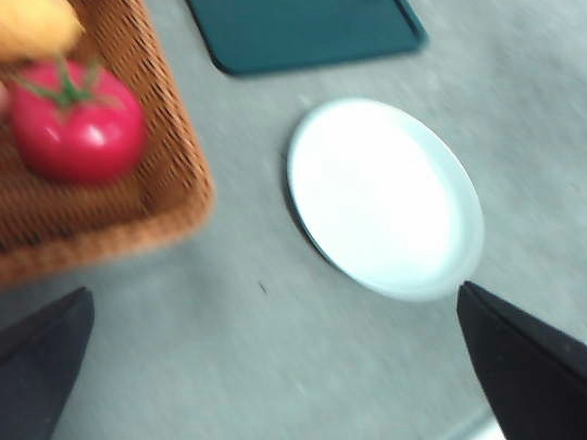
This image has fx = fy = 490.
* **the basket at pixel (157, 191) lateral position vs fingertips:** 8.8 centimetres left.
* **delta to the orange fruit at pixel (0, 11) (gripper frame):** 18.4 centimetres left; 6.1 centimetres up; 24.1 centimetres forward.
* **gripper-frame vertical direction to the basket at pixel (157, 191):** Down.
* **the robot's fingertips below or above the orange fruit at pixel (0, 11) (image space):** Below.
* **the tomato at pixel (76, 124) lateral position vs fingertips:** 12.1 centimetres left.
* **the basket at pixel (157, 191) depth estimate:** 35.5 centimetres.
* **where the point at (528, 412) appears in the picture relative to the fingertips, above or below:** Below.
